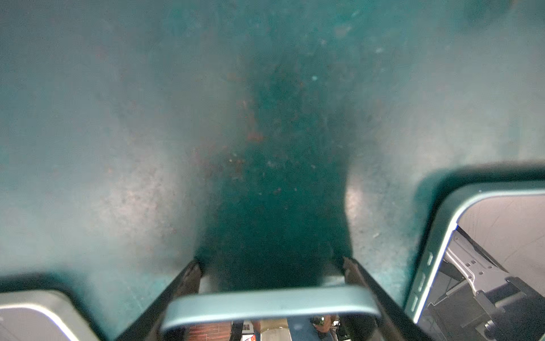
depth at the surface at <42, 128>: 0.073m
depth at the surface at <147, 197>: 0.083m
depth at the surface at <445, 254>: 0.081m
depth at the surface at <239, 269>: 0.097m
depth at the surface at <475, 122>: 0.071m
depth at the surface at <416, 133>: 0.073m
